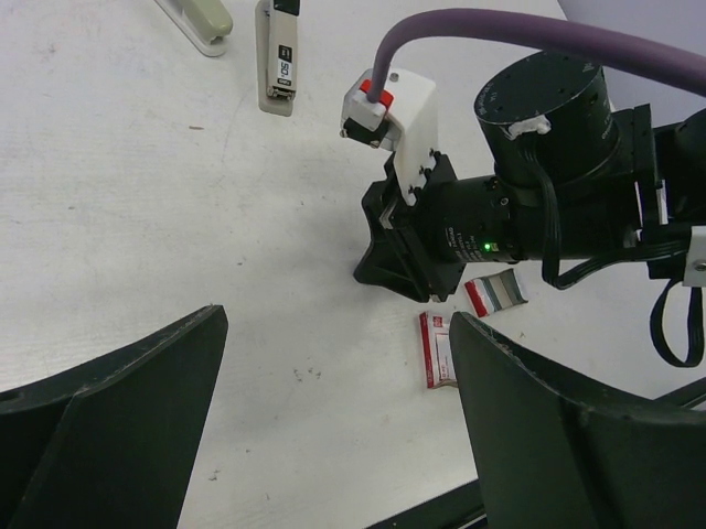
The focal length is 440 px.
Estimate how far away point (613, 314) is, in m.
0.521
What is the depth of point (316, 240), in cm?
38.5
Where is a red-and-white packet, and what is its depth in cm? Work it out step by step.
Location: (435, 325)
Edge pixels: (433, 314), (441, 385)
Apparent size = √((441 − 433)² + (385 − 314)²) = 71 px
Actual size ≈ 6.3 cm
Distance = focal length × actual size ÷ apparent size = 440 × 6.3 ÷ 71 = 39.0 cm
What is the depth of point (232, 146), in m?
0.386
